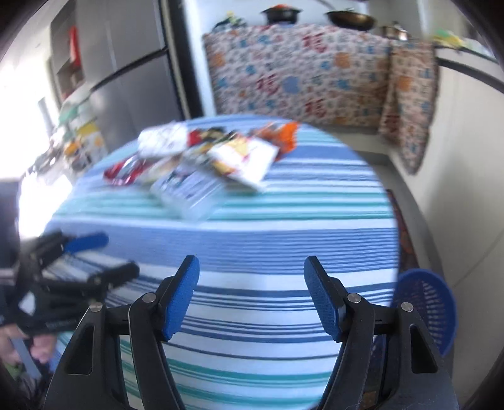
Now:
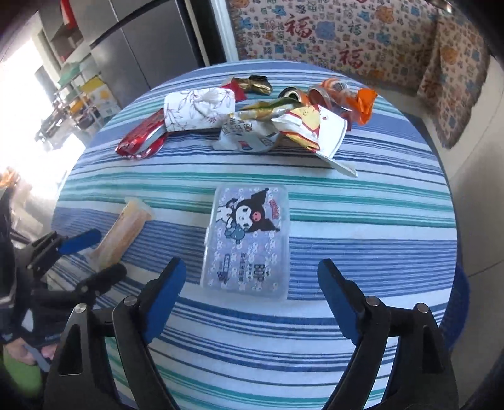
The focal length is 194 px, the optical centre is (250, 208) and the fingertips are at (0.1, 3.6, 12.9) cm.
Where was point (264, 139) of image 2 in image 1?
[204, 167]
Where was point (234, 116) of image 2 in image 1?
[188, 151]
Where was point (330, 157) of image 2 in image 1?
[258, 178]
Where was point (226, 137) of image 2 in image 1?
[183, 168]
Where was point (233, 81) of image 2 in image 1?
[196, 131]
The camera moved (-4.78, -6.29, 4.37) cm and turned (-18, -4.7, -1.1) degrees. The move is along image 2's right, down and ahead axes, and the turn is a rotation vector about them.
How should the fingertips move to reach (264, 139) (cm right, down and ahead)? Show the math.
In image 1: (204, 167)
Lens distortion: small
Without the rotation = (204, 167) rotated by (18, 4.7, 1.1) degrees = (217, 97)
Shift in x = 217 − 264 = -47 px
Pixels from centre = 217 − 250 = -33 px
Depth = (focal length × move right − pixels from centre × move ahead) / shift = (194 × (-4.78) − (-33) × 4.37) / (-47) = (-927.32 − (-144.21)) / (-47) = -783.11 / (-47) = 16.7 cm
Right of the camera ≈ 1.2 cm
Down from the camera ≈ -6.2 cm
Offset = (right, down, depth) − fingertips = (1.2, -6.2, 16.7) − (0.1, 3.6, 12.9) = (1.1, -9.8, 3.8) cm
Would closing now pinch that exact spot? no
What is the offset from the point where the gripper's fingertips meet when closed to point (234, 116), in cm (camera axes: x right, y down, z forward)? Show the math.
In image 1: (188, 151)
Lens distortion: small
Without the rotation = (188, 151) rotated by (18, 4.7, 1.1) degrees = (199, 77)
Shift in y = 77 − 116 = -39 px
Pixels from centre = 77 − 208 = -131 px
Depth = (focal length × move down − pixels from centre × move ahead) / shift = (194 × (-6.29) − (-131) × 4.37) / (-39) = (-1220.26 − (-572.47)) / (-39) = -647.79 / (-39) = 16.6 cm
Right of the camera ≈ -1.5 cm
Down from the camera ≈ -8.6 cm
Offset = (right, down, depth) − fingertips = (-1.5, -8.6, 16.6) − (0.1, 3.6, 12.9) = (-1.6, -12.2, 3.7) cm
Would closing now pinch that exact spot? no
